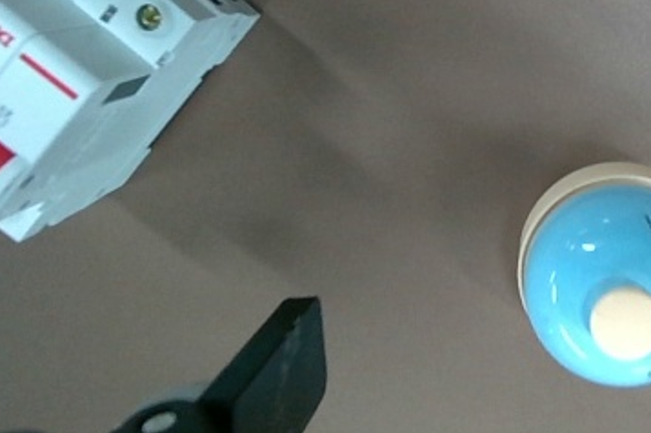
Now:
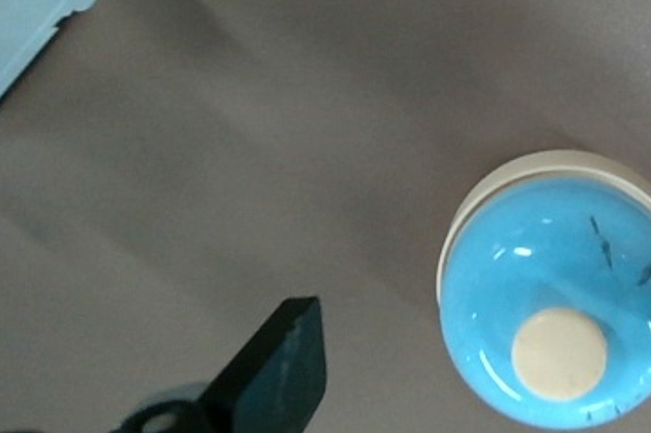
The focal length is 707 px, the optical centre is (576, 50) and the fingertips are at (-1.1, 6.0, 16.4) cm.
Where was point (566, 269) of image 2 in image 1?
[627, 257]
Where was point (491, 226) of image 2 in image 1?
[563, 226]
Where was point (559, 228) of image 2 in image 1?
[617, 225]
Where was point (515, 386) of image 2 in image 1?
[590, 351]
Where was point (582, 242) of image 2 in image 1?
[639, 236]
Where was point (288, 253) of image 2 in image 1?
[388, 252]
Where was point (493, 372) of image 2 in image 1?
[571, 341]
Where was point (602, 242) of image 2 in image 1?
out of view
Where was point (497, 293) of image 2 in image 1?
[573, 279]
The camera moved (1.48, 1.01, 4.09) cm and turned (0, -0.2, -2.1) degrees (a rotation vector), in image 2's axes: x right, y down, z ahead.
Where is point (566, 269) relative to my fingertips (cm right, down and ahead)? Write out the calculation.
Match in image 1: (627, 257)
Lens distortion: small
With the camera's turn undone = (627, 257) rotated by (0, 0.2, 2.1) degrees = (622, 259)
Disparity in x = 622 − 566 = 56 px
Pixels from centre = 622 − 576 = 46 px
Depth = (focal length × move right − pixels from centre × move ahead) ÷ disparity = (707 × 1.48 − 46 × 4.09) ÷ 56 = (1046.36 − 188.14) ÷ 56 = 858.22 ÷ 56 = 15.3 cm
Right of the camera = (x − centre x) × depth ÷ focal length = (566 − 576) × 15.3 ÷ 707 = -0.2 cm
Down from the camera = (y − centre y) × depth ÷ focal length = (269 − 50) × 15.3 ÷ 707 = 4.7 cm
Offset = (right, down, depth) − fingertips = (-0.2, 4.7, 15.3) − (-1.1, 6.0, 16.4) = (0.9, -1.3, -1.1) cm
Is that point where the fingertips would close? maybe
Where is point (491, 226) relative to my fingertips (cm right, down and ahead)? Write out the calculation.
Match in image 1: (563, 226)
Lens distortion: small
With the camera's turn undone = (563, 226) rotated by (0, 0.2, 2.1) degrees = (559, 225)
Disparity in x = 559 − 491 = 68 px
Pixels from centre = 559 − 576 = -17 px
Depth = (focal length × move right − pixels from centre × move ahead) ÷ disparity = (707 × 1.48 − (-17) × 4.09) ÷ 68 = (1046.36 − (-69.53)) ÷ 68 = 1115.89 ÷ 68 = 16.4 cm
Right of the camera = (x − centre x) × depth ÷ focal length = (491 − 576) × 16.4 ÷ 707 = -2.0 cm
Down from the camera = (y − centre y) × depth ÷ focal length = (226 − 50) × 16.4 ÷ 707 = 4.1 cm
Offset = (right, down, depth) − fingertips = (-2.0, 4.1, 16.4) − (-1.1, 6.0, 16.4) = (-0.9, -1.9, 0.0) cm
Is that point where the fingertips would close? no
